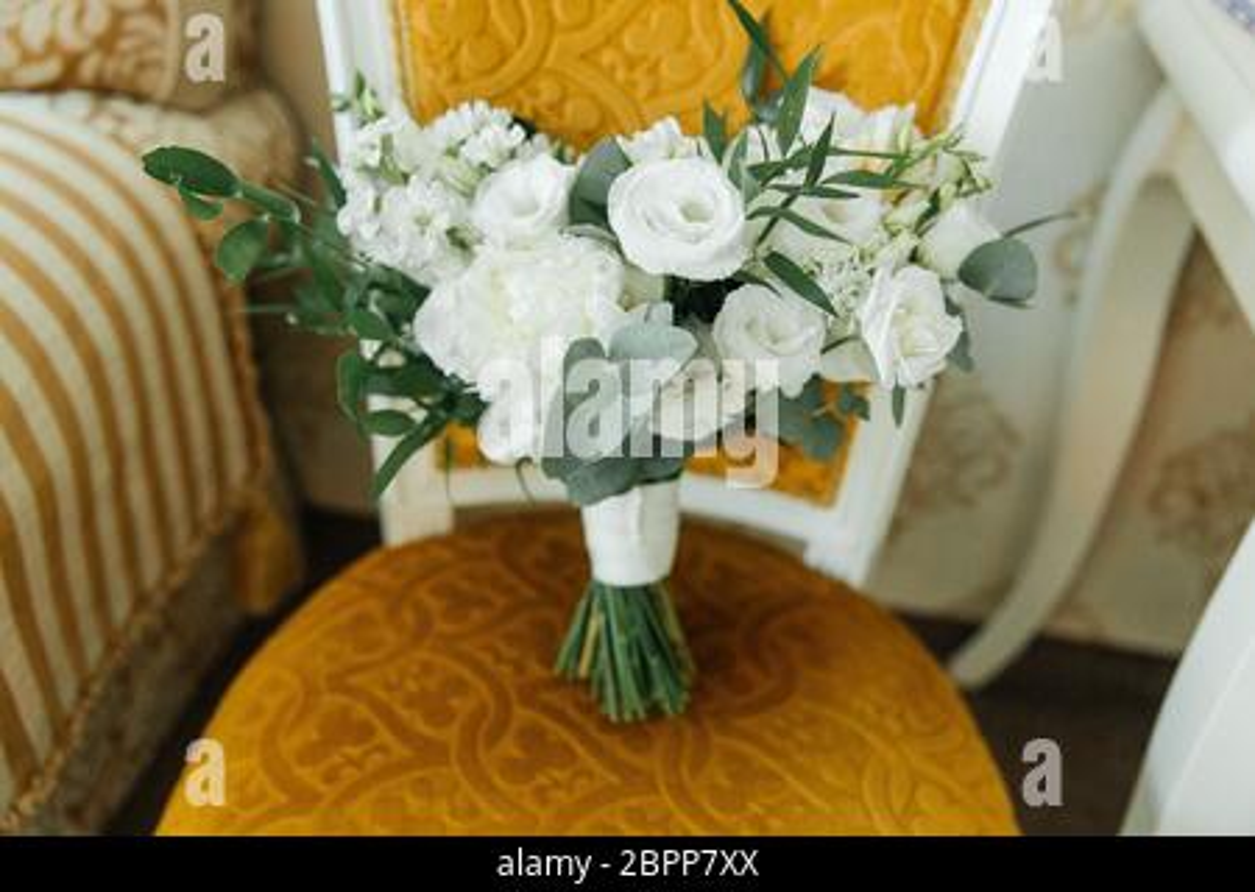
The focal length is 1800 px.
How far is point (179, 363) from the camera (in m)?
1.361
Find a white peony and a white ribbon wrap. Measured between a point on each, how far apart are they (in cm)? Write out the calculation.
White peony: at (522, 310), depth ~ 95.5 cm
White ribbon wrap: at (634, 536), depth ~ 113.7 cm
Gap across the image ~ 14.2 cm
Depth gap = 113.7 - 95.5 = 18.2 cm
Straight-line distance = sqrt(gap across the image**2 + depth gap**2) = sqrt(14.2**2 + 18.2**2) = 23.1 cm
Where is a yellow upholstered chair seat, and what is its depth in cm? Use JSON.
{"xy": [548, 756], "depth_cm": 119.5}
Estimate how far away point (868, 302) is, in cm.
97.0
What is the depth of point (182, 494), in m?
1.401
